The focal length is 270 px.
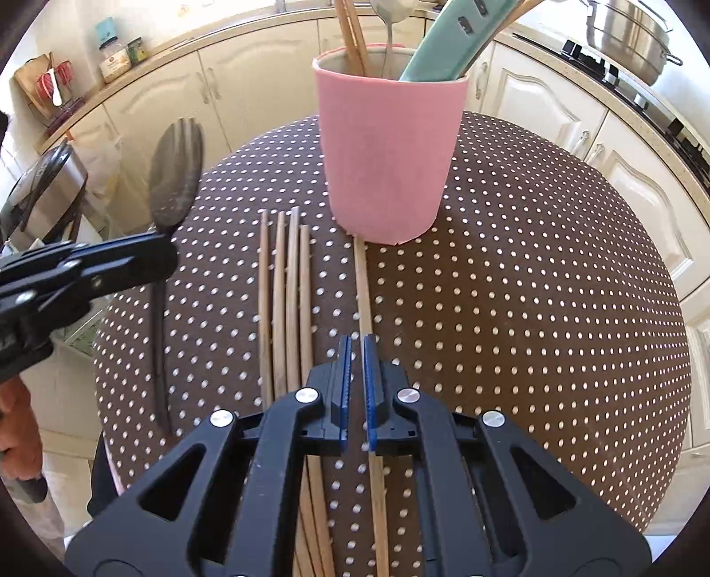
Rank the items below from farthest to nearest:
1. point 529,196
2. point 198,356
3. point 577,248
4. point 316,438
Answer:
point 529,196, point 577,248, point 198,356, point 316,438

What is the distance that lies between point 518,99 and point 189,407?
92.4cm

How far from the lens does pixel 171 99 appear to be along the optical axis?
0.691 m

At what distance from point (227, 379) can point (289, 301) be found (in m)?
0.063

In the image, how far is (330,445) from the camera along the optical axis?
2.63 inches

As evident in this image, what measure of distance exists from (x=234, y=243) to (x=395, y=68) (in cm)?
16.9

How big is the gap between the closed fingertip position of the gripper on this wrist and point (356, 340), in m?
0.025

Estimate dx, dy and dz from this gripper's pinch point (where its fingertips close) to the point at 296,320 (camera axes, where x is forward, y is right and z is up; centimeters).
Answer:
(3.1, -3.7, 0.9)

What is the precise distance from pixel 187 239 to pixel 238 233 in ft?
0.163

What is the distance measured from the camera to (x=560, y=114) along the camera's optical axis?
0.454m

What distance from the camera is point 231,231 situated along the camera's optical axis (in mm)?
198

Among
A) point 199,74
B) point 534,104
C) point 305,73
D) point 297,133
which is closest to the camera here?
point 297,133

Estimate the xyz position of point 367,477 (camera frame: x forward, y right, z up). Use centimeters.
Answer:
(11.4, 0.6, -10.6)

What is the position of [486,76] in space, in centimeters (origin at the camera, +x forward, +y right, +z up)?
(63.1, 41.6, 63.0)

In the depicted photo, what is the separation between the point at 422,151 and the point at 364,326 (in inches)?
3.97

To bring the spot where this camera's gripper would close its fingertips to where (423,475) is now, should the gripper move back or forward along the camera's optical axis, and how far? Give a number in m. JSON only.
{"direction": "back", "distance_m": 0.076}

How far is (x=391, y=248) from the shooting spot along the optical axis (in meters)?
0.186

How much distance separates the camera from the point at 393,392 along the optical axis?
8.5 centimetres

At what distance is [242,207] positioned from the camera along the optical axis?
0.211m

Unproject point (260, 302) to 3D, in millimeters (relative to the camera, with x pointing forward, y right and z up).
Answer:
(164, -60, -18)

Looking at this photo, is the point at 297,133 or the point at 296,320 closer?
the point at 296,320

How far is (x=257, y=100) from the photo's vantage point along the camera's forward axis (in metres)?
0.858

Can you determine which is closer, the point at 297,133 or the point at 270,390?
the point at 270,390

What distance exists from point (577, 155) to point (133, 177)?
1.602 m

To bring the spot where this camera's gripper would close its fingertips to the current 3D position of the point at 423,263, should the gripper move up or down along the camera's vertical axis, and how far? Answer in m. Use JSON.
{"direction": "up", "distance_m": 0.044}

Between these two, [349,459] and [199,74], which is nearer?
[349,459]

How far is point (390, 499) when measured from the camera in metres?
0.106
